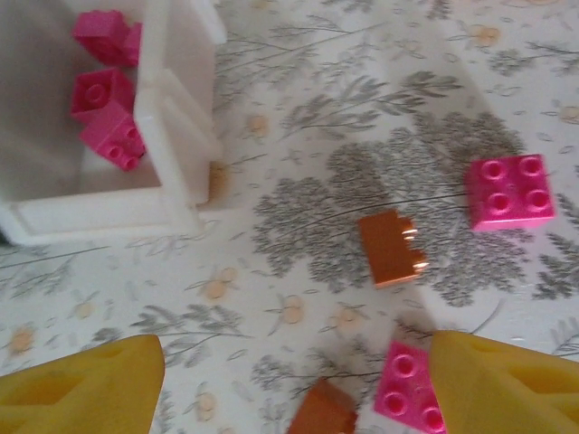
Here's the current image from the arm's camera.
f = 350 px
### In the camera's view, which way, left or right, should the pink brick at (507, 187) be pushed to move it away from the gripper?
right

### Would nudging the orange-brown lego at (386, 232) a little to the left in the camera's view make the gap between the orange-brown lego at (386, 232) and the gripper larger or smaller?
smaller

### If the orange-brown lego at (386, 232) were spun around to face directly toward the pink brick at (507, 187), which side of the picture would it be facing, right or left?
right

